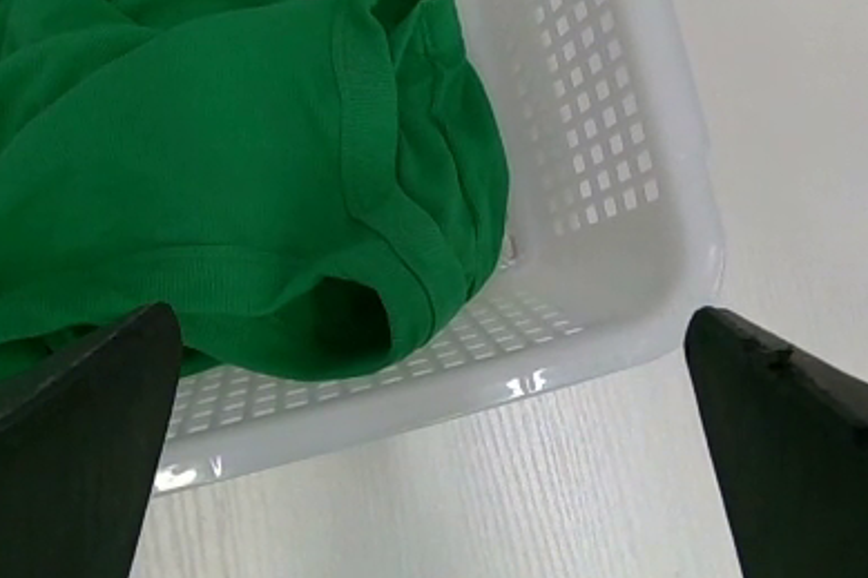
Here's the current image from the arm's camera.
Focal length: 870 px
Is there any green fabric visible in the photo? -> Yes, there is green fabric visible in the photo.
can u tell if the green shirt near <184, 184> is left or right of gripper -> left
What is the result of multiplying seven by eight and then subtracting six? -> The result is fifty.
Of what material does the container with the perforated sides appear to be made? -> It appears to be made of plastic.
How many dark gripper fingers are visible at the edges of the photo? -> Two gripper fingers.
